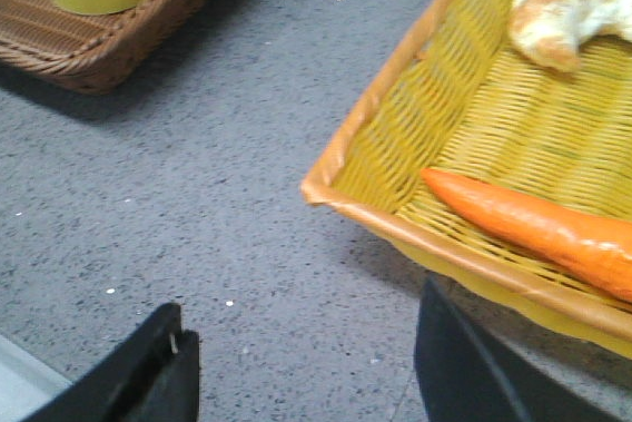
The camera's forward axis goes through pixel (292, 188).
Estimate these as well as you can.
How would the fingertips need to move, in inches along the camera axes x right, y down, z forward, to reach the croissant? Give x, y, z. (7.4, -6.3, 10.5)
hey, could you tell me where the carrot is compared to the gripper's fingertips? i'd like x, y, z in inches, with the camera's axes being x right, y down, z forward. (5.9, 0.0, 6.1)
